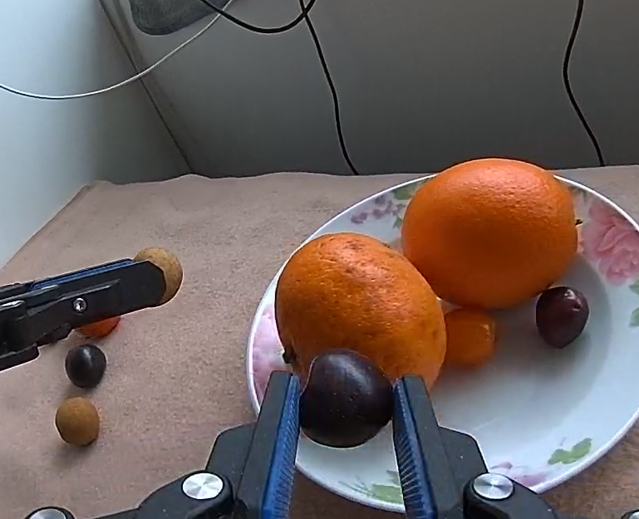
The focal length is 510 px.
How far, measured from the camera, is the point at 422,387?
4.32 inches

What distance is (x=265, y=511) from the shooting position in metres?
0.075

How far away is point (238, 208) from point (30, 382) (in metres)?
0.199

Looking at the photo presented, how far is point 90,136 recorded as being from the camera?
1.770 ft

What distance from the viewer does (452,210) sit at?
193mm

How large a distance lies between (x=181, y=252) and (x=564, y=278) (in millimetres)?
256

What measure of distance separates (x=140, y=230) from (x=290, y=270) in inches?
10.48

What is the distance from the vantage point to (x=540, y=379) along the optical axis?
0.186 m

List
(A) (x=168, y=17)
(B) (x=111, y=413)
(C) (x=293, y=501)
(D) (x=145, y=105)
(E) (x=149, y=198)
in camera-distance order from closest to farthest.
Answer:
(C) (x=293, y=501), (B) (x=111, y=413), (E) (x=149, y=198), (A) (x=168, y=17), (D) (x=145, y=105)

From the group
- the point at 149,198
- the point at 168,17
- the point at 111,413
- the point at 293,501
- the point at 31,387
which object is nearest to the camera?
the point at 293,501

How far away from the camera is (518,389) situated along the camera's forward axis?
0.614 ft

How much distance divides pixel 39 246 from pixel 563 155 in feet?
1.672

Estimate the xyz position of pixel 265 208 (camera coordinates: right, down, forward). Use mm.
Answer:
(-38, -36, 358)

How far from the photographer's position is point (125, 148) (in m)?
0.584

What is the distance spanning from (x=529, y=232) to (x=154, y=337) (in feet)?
0.735

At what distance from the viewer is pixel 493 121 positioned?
0.418 metres

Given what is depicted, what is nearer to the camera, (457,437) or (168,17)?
(457,437)

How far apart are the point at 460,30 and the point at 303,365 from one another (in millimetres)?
322

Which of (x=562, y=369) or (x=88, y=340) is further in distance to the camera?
(x=88, y=340)

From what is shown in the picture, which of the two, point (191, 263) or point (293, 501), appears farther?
point (191, 263)

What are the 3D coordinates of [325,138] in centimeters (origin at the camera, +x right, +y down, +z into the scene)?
(0.6, -12.4, 51.5)

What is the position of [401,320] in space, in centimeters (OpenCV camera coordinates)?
(2.6, 1.9, 16.0)

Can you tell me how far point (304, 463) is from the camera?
0.553ft
